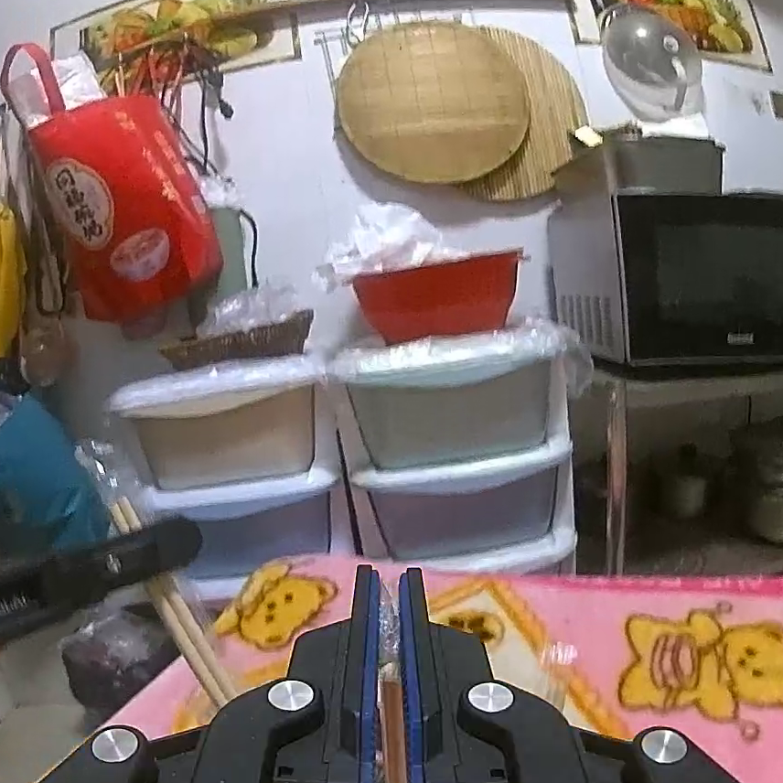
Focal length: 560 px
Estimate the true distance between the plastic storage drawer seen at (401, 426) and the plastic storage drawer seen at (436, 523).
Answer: Between the plastic storage drawer seen at (401, 426) and the plastic storage drawer seen at (436, 523), the distance is 17.1 centimetres.
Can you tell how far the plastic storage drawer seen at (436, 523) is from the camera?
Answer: The image puts the plastic storage drawer seen at (436, 523) at a depth of 86.5 centimetres.
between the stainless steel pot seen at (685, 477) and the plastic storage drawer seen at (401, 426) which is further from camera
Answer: Checking the stainless steel pot seen at (685, 477) against the plastic storage drawer seen at (401, 426), the farther from the camera turns out to be the stainless steel pot.
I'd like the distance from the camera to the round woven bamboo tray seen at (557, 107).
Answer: The camera depth at the round woven bamboo tray seen at (557, 107) is 95.6 centimetres.
